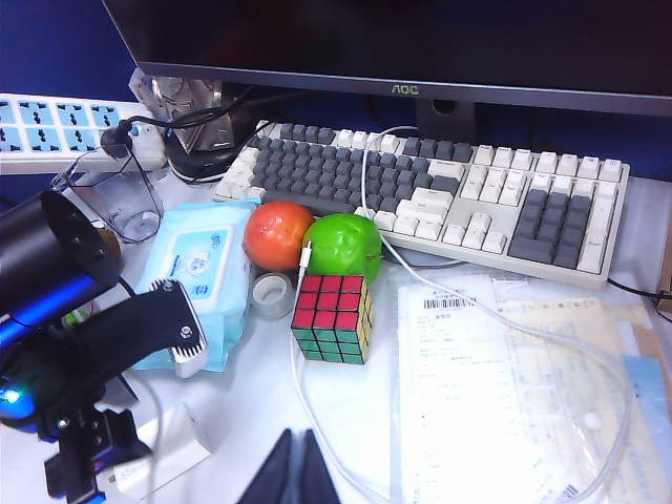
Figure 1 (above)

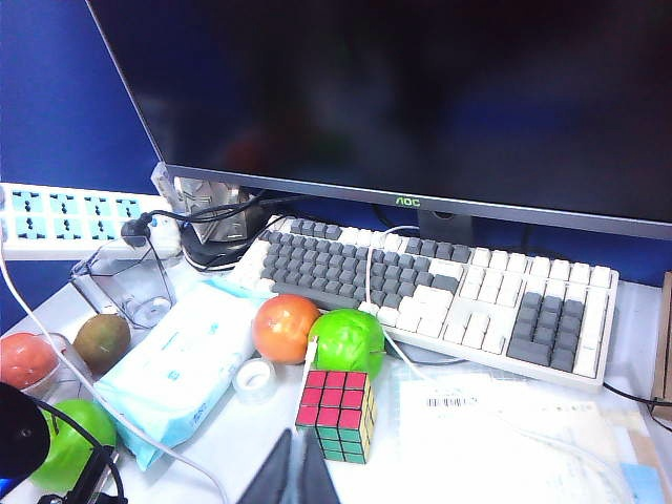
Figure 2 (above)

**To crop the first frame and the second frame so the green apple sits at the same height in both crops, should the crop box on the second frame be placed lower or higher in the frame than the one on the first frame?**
lower

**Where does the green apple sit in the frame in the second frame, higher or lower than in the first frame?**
lower

